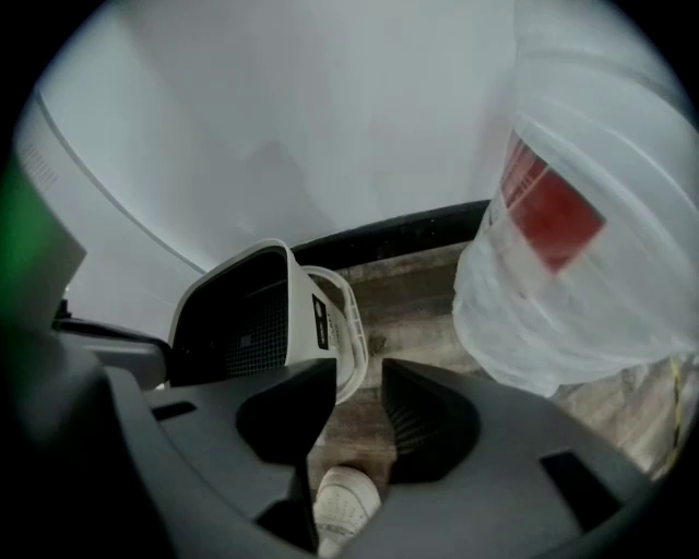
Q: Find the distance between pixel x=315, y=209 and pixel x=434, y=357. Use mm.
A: 311 millimeters
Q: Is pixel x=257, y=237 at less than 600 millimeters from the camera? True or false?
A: true
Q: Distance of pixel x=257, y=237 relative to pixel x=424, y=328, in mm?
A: 348 millimeters
